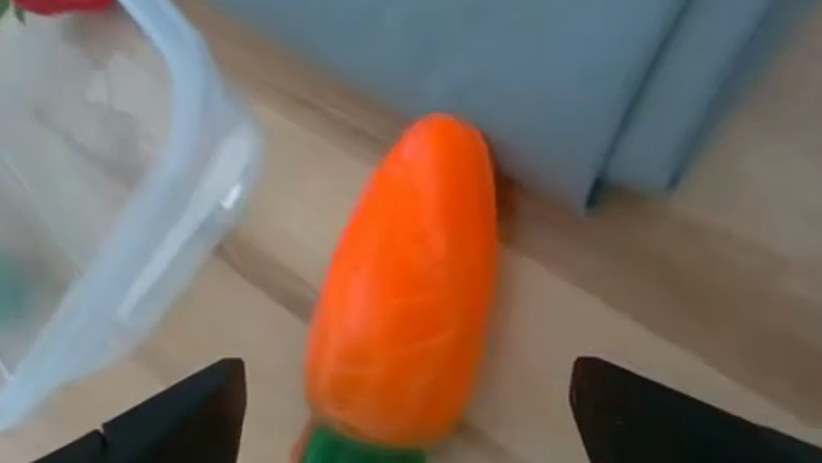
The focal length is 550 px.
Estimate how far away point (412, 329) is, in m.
0.11
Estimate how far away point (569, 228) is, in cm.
12.5
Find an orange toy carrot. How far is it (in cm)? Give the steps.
Location: (395, 346)
Endpoints: (318, 302), (482, 343)
Size in the image = √((482 - 318)² + (343 - 302)²) = 169 px
Real size ≈ 3.6 cm
Distance = focal length × real size / size in the image = 550 × 3.6 / 169 = 11.7 cm
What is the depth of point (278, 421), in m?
0.16
